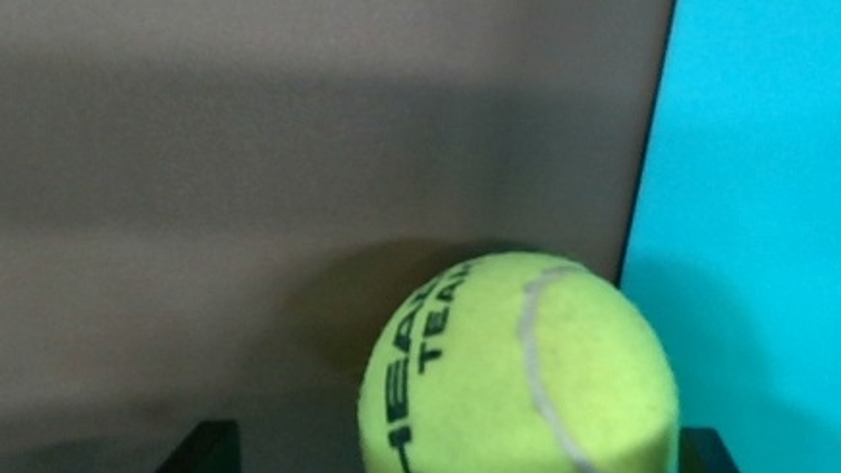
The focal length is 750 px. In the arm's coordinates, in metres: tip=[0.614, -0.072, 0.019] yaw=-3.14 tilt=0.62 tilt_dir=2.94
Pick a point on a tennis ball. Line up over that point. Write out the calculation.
Tennis ball: pixel (517, 419)
Going straight down, the gripper lands at: (464, 443)
Offset right in the image ≈ -0.006 m (measured in the arm's xy plane; from this camera angle, the point appears right of the landing spot)
Offset up in the image ≈ 0.022 m
Image right, in the arm's axes = (cos(yaw), sin(yaw)) = (cos(-3.14), sin(-3.14)) = (-1.000, -0.002)
Image up, in the arm's axes = (-sin(yaw), cos(yaw)) = (0.002, -1.000)
Move = offset right · image right + offset up · image up = -0.006 · (-1.000, -0.002) + 0.022 · (0.002, -1.000) = (0.006, -0.022) m
New position = tip + move = (0.614, -0.072) + (0.006, -0.022) = (0.620, -0.094) m
Length of the move = √(0.006² + (-0.022)²) = 0.023 m
Already lined up (within 0.02 m)? 0.023 ≥ 0.02, so no
